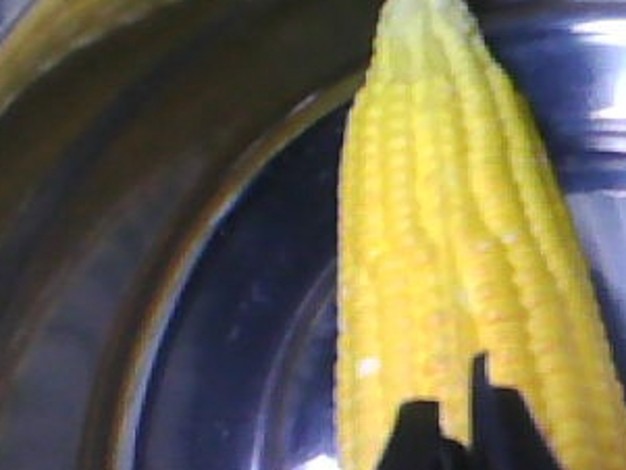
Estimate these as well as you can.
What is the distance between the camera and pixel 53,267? Depth: 0.204m.
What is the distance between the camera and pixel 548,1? Depth: 0.212m.
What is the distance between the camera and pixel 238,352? Depth: 0.225m.
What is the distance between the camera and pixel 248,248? Depth: 0.227m.
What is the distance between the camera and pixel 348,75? Depth: 0.225m.
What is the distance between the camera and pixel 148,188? Depth: 0.215m.
